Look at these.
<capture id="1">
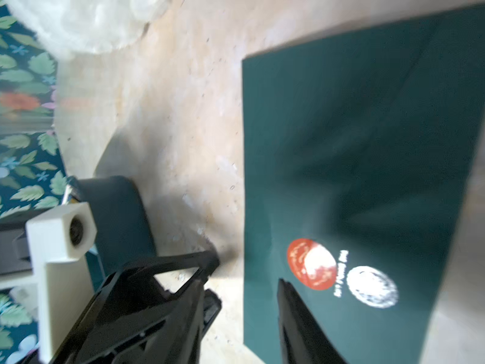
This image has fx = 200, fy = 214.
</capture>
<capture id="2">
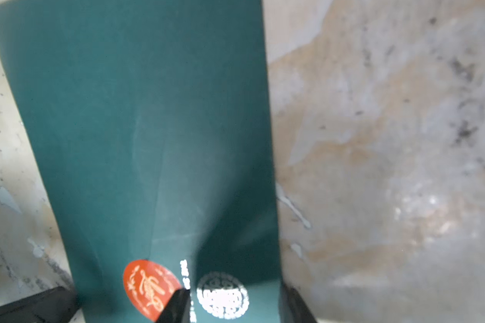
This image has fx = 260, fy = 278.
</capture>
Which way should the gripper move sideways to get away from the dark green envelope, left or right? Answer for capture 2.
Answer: Right
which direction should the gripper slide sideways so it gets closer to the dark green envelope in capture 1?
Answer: Right
